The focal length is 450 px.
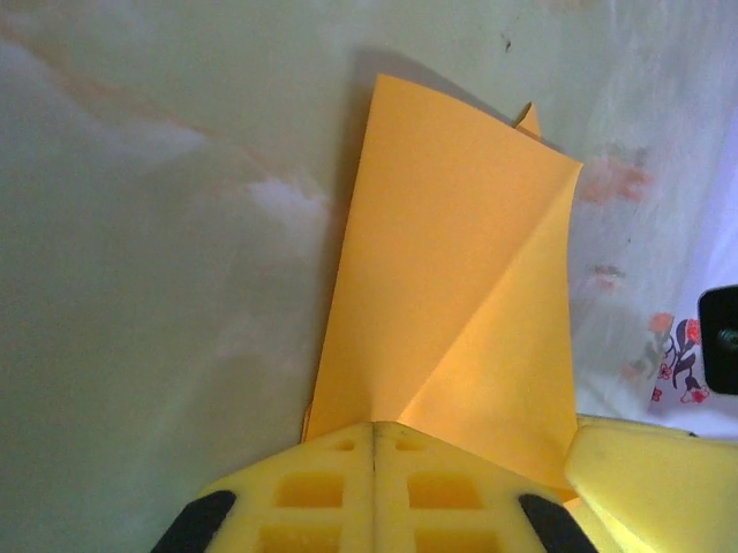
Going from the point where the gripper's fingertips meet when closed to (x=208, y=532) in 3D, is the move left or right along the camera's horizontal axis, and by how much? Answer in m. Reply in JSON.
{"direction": "left", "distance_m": 0.021}

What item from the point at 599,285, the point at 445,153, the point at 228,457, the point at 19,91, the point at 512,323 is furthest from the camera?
the point at 599,285

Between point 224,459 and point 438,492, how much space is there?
0.112ft

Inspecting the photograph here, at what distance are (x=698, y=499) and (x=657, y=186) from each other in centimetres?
22.8

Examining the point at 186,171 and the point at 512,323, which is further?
the point at 512,323

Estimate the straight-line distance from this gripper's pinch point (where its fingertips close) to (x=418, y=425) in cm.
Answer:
1.4

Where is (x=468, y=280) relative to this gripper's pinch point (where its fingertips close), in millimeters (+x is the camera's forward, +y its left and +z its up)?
(12, -22, 29)

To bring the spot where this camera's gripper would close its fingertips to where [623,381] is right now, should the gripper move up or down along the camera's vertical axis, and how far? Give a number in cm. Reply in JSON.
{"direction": "down", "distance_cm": 5.1}

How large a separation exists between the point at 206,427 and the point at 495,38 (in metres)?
0.10

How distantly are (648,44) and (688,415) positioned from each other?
1.759ft

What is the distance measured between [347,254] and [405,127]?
25 mm

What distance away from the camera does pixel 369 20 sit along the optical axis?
71mm

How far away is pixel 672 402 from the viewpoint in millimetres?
569

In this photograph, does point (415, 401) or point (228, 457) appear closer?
point (228, 457)

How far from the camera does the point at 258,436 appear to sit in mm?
73

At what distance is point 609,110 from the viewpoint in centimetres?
17.0

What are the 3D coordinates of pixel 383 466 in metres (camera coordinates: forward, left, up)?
(0.072, -0.002, -0.030)

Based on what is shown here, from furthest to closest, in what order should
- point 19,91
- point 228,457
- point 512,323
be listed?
point 512,323 > point 228,457 > point 19,91

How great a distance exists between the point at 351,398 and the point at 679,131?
0.31 meters

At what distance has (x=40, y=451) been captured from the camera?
50 mm

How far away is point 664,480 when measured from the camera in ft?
0.34

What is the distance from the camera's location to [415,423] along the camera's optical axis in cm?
10.3

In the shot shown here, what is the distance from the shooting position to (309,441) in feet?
0.27

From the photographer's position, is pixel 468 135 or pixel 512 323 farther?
pixel 512 323

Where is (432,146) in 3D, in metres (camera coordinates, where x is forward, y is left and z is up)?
(0.088, -0.012, 0.025)

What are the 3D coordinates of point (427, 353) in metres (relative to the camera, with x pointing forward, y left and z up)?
(0.101, -0.013, -0.017)

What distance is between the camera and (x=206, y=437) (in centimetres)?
6.6
